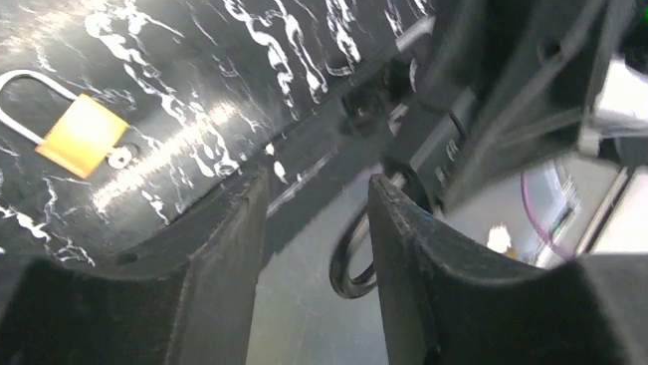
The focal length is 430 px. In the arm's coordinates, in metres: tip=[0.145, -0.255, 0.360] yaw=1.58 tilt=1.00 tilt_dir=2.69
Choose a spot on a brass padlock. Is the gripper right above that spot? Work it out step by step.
Brass padlock: at (88, 131)
Going straight down, the gripper lands at: (123, 139)
Offset right in the picture ~ -0.034 m
Offset up in the picture ~ 0.009 m
Picture right, in the arm's axes = (cos(yaw), sin(yaw)) = (cos(1.58), sin(1.58)) = (-0.009, 1.000)
Picture up, in the arm's axes = (-sin(yaw), cos(yaw)) = (-1.000, -0.009)
Move = offset right * picture right + offset up * picture up = -0.034 * (-0.009, 1.000) + 0.009 * (-1.000, -0.009) = (-0.009, -0.034) m
Goal = tip + move = (0.145, -0.255) + (-0.009, -0.034) = (0.136, -0.289) m
Length of the move = sqrt((-0.009)**2 + (-0.034)**2) = 0.035 m
Lined up (within 0.02 m)? 0.035 >= 0.02, so no
